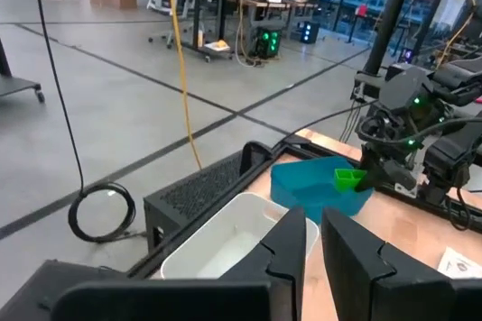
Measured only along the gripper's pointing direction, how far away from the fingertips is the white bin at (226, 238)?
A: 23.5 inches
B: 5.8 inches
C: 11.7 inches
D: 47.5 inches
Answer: C
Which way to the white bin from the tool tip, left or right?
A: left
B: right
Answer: A
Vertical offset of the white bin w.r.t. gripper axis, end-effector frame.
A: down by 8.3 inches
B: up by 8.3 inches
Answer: A
